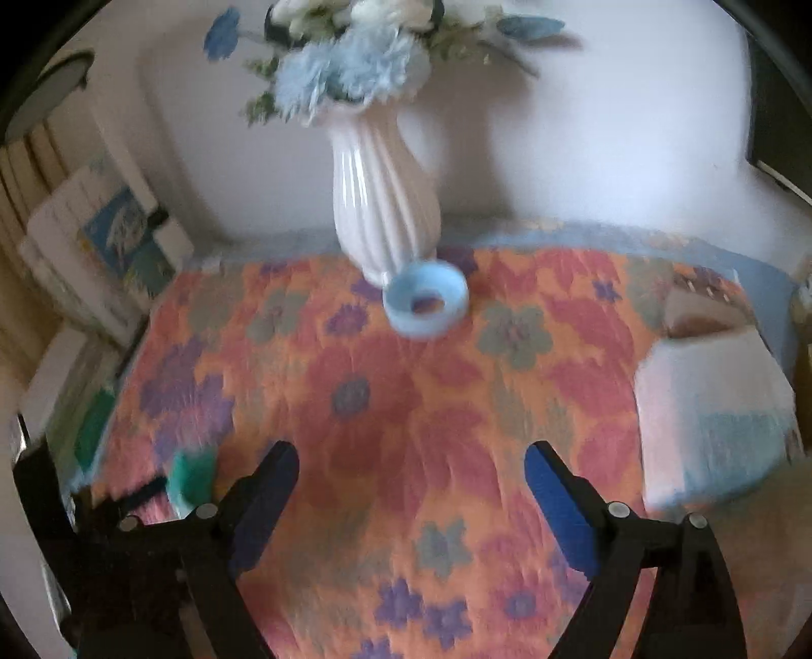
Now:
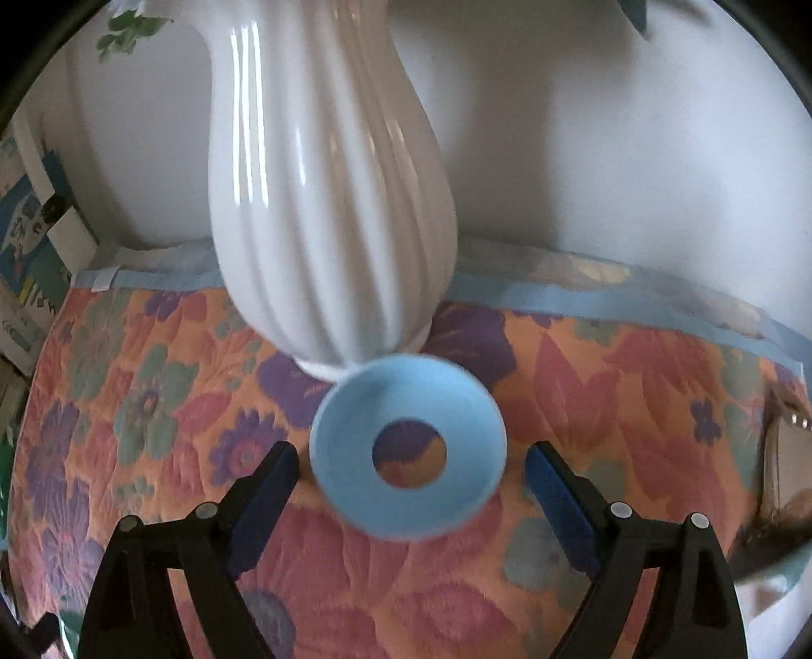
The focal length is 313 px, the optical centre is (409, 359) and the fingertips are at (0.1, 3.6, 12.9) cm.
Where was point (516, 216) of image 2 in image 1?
[484, 202]
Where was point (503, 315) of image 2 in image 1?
[473, 248]
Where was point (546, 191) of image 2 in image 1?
[497, 184]
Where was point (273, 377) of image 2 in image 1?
[358, 288]
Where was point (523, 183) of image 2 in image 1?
[483, 182]
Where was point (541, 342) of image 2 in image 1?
[492, 258]
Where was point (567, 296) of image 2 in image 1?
[511, 237]
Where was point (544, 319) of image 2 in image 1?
[495, 248]
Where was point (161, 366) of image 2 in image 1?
[283, 294]
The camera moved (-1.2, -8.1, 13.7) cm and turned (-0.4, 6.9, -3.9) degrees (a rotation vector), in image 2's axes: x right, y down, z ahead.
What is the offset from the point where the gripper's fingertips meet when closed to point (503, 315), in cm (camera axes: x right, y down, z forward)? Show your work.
Match in image 1: (473, 248)
Lens distortion: too large to triangulate
Depth ≈ 14.7 cm
Right of the camera ≈ 4.6 cm
Down from the camera ≈ -2.2 cm
Offset = (right, down, depth) - fingertips = (4.6, -2.2, 14.7) - (0.1, 3.6, 12.9) = (4.5, -5.8, 1.8) cm
Between the fingers? no
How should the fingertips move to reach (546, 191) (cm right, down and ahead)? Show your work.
Match in image 1: (497, 184)
Lens distortion: significant, but it mostly cancels in the depth
With the camera's turn undone = (497, 184) rotated by (0.4, -6.9, 3.9) degrees = (469, 191)
Disparity in x = 469 - 546 = -77 px
Pixels from centre = 469 - 409 = 60 px
Depth = (focal length × move right - pixels from centre × move ahead) / disparity = (313 × (-1.2) - 60 × 13.7) / (-77) = (-375.6 - 822) / (-77) = -1197.6 / (-77) = 15.6 cm
Right of the camera ≈ 8.2 cm
Down from the camera ≈ -10.2 cm
Offset = (right, down, depth) - fingertips = (8.2, -10.2, 15.6) - (0.1, 3.6, 12.9) = (8.1, -13.8, 2.7) cm
Between the fingers? no
